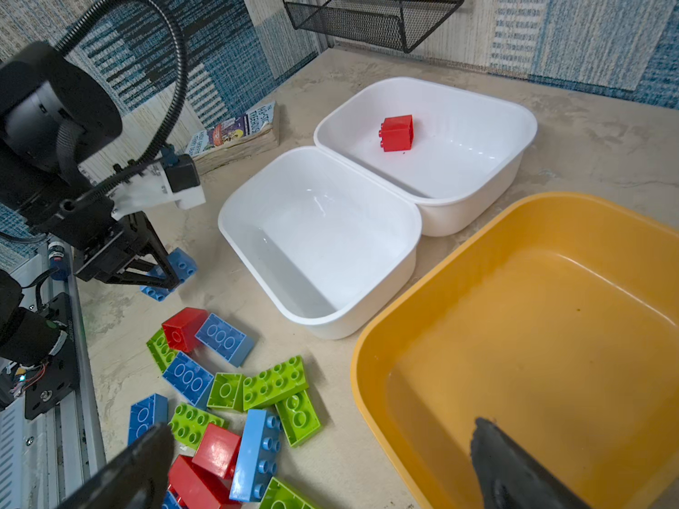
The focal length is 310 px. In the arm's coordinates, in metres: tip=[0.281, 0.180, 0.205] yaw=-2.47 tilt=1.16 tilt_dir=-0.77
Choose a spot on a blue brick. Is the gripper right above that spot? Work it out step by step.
Blue brick: pixel (178, 269)
Going straight down, the gripper lands at: (391, 495)
Error right in the image ~ -0.219 m
Error up in the image ~ 0.216 m
Image right, in the arm's axes = (cos(yaw), sin(yaw)) = (cos(-2.47), sin(-2.47)) = (-0.783, -0.622)
Image up, in the arm's axes = (-sin(yaw), cos(yaw)) = (0.622, -0.783)
Move = error right * image right + error up * image up = -0.219 * (-0.783, -0.622) + 0.216 * (0.622, -0.783) = (0.306, -0.033) m
New position = tip + move = (0.281, 0.180) + (0.306, -0.033) = (0.587, 0.147) m
Distance to move = sqrt(0.306**2 + (-0.033)**2) = 0.308 m
Lined up (within 0.02 m)? 0.308 >= 0.02, so no
